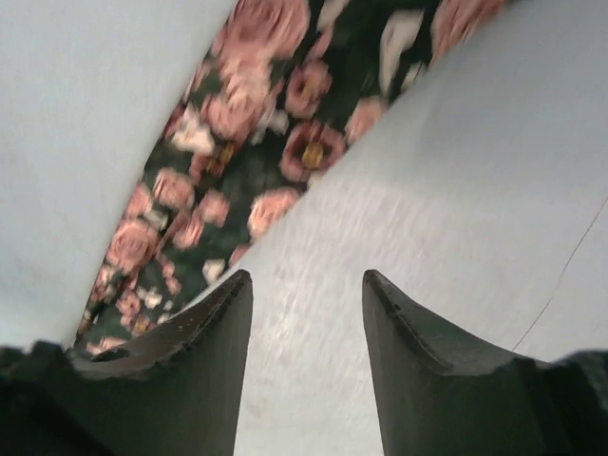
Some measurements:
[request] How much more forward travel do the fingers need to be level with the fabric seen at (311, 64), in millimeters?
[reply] 52 millimeters
